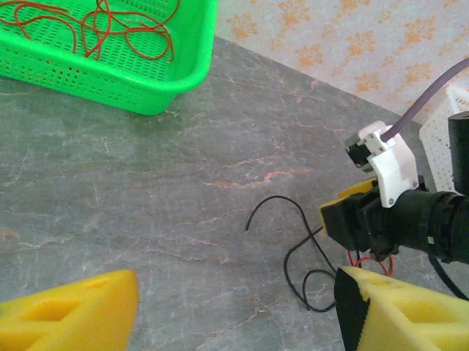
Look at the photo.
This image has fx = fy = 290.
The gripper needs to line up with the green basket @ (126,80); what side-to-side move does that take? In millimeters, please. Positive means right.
-113
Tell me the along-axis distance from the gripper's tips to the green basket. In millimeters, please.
238
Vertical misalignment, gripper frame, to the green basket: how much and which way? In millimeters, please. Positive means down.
-32
